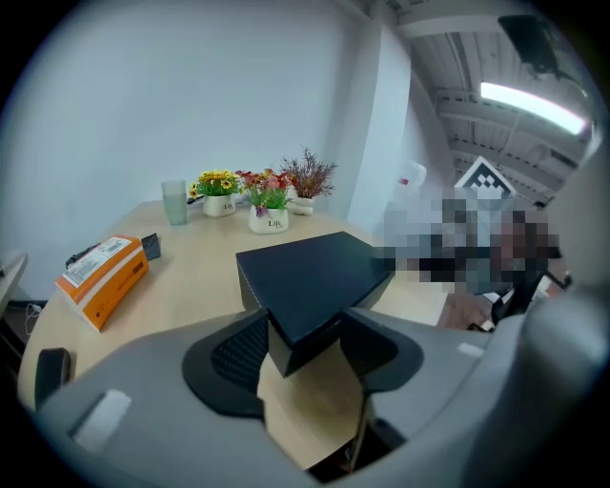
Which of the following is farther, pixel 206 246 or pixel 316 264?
pixel 206 246

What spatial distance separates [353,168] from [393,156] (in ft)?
1.413

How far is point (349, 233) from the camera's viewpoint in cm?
54.2

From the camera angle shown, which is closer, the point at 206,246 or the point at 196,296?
the point at 196,296

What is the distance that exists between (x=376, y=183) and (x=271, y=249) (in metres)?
1.173

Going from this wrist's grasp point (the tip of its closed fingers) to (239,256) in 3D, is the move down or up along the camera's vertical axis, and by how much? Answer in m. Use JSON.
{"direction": "up", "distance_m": 0.039}

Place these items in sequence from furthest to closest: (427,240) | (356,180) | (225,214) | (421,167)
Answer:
(421,167)
(356,180)
(225,214)
(427,240)

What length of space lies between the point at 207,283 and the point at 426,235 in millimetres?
334

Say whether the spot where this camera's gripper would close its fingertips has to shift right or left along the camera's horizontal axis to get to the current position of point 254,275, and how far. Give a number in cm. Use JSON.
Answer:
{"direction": "left", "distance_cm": 5.0}

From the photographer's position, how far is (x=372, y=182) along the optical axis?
1009 mm

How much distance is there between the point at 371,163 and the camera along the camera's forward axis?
0.916 meters

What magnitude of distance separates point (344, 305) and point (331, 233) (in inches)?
16.67

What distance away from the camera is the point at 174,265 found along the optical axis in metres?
0.231

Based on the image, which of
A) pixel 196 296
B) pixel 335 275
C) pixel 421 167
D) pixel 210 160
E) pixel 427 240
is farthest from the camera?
pixel 421 167

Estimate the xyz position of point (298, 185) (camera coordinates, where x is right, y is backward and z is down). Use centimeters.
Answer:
(-2.4, -58.1, -23.7)

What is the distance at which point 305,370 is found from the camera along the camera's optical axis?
13.2 cm

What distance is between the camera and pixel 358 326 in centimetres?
6.9

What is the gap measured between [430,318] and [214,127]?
107.4 cm

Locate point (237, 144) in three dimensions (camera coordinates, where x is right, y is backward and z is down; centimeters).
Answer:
(-36.3, -65.5, -53.0)

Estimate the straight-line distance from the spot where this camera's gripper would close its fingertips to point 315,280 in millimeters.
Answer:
22

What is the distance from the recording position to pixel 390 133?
0.858 metres

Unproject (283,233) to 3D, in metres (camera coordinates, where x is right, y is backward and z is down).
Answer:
(-0.066, -0.448, -0.027)

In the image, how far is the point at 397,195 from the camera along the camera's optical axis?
1287 mm

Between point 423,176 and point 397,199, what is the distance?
34.8 centimetres

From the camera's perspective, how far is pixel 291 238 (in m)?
0.420

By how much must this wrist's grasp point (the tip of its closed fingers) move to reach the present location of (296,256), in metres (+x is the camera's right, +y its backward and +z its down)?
(-0.015, -0.025, -0.039)

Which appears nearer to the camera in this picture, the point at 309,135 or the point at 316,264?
the point at 316,264
